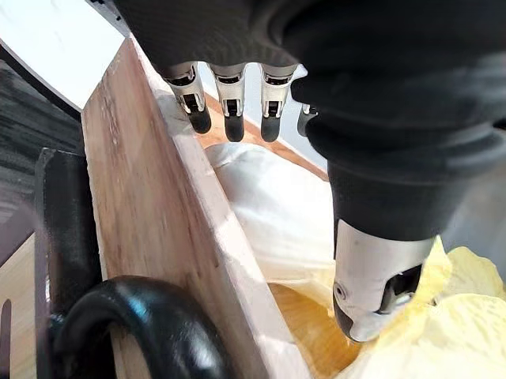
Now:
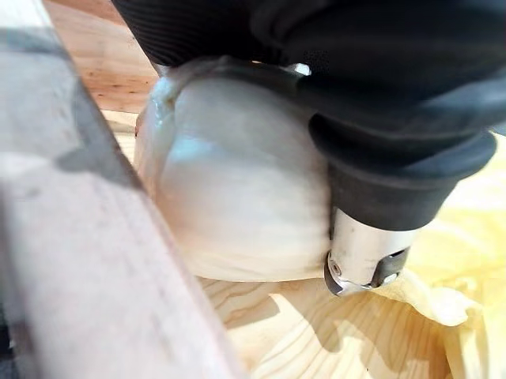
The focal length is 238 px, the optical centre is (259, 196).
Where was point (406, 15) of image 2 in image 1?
on the gripper
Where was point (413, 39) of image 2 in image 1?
on the gripper
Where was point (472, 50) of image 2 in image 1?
on the gripper
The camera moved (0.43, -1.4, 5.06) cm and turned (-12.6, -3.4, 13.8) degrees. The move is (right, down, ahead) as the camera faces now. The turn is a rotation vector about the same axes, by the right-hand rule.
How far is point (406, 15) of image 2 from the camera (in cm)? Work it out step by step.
In image 1: it moves with the camera, so can't triangulate
Depth by eye: about 3.8 cm
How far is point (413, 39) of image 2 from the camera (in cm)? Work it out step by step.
In image 1: it moves with the camera, so can't triangulate
Depth by eye: about 3.9 cm
